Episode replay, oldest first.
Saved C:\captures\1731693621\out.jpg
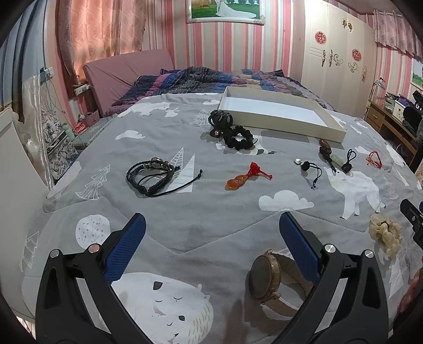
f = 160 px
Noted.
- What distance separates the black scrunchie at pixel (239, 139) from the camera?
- 12.3 inches
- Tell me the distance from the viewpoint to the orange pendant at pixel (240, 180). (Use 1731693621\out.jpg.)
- 8.9 inches
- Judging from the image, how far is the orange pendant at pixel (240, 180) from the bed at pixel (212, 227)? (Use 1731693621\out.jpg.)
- 3.2 inches
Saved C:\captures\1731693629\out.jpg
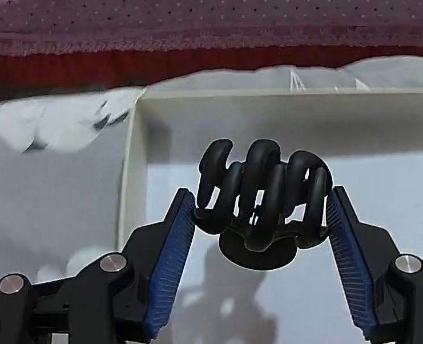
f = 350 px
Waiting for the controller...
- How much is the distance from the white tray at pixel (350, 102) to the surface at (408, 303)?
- 5.4 inches
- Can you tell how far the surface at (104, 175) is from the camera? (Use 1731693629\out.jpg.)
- 7.7 inches
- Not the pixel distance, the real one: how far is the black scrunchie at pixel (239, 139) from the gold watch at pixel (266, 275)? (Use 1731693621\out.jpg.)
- 9.9 inches
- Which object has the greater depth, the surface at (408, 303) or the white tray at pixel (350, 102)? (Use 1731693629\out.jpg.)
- The white tray at pixel (350, 102)
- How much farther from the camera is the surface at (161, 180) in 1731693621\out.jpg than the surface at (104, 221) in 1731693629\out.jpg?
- 1.1 inches
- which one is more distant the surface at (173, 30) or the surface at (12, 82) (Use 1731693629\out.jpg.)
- The surface at (12, 82)
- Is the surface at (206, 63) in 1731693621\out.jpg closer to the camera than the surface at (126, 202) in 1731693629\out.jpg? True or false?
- False
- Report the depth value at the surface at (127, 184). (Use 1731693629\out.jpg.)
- 6.4 inches
